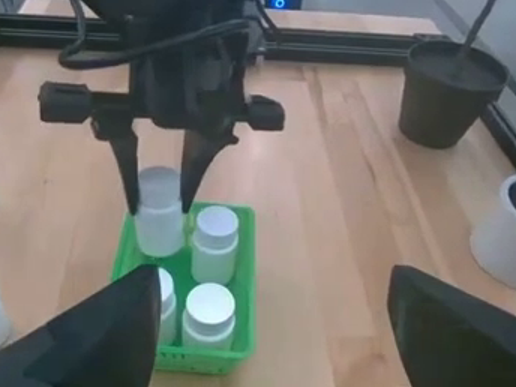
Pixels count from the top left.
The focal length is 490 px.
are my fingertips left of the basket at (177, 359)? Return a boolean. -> false
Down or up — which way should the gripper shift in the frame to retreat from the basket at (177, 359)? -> up
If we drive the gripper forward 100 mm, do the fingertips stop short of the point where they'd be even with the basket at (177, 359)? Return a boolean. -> true
